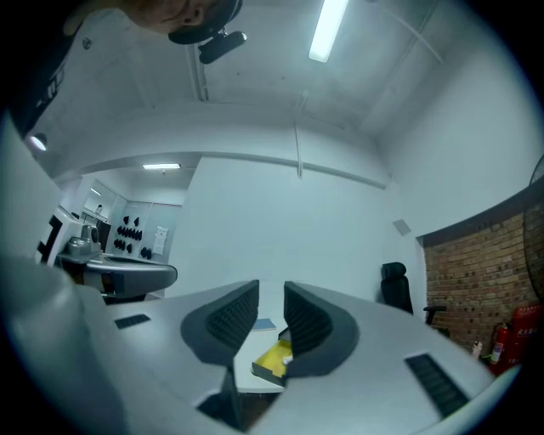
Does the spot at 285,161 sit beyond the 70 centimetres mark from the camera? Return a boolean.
True
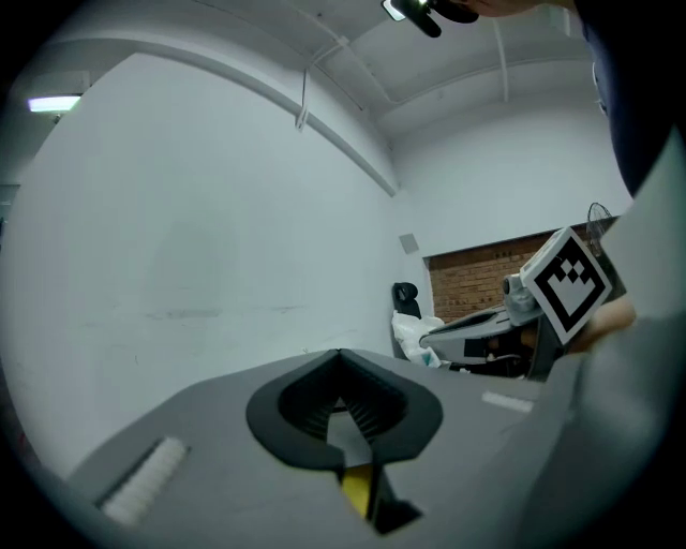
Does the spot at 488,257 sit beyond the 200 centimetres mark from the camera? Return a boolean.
False
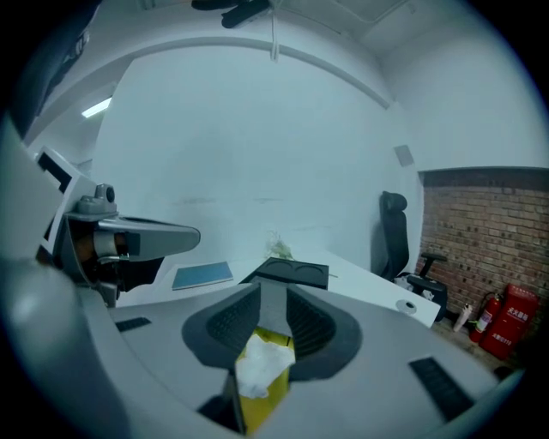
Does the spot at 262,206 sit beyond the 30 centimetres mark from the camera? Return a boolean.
True
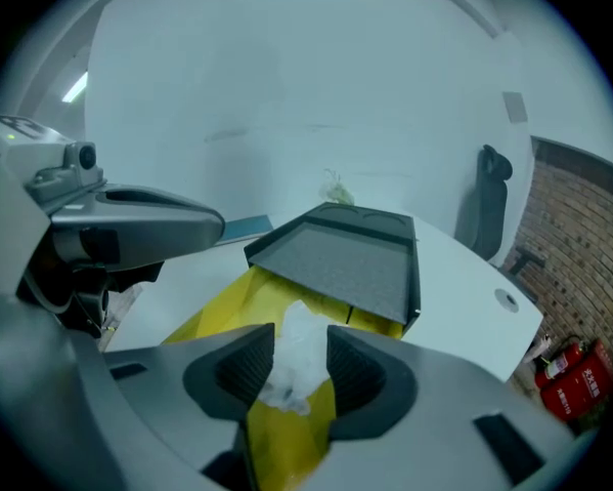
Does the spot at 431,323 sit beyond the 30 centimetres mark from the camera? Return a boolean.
False
